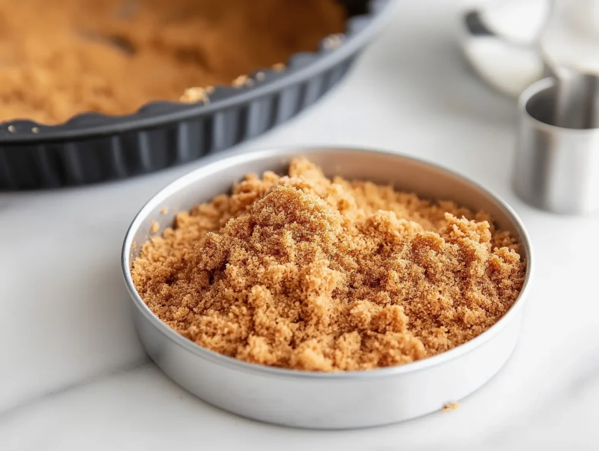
At full length, the round metal pan at (x=325, y=387) measures close to 4.8 inches.
distance from the brown sugar crumb at (x=329, y=273) to the round metal pan at (x=325, y=387) is roughly 1.7 inches
Physically, the brown sugar crumb at (x=329, y=273) is about 5.1 inches in length.
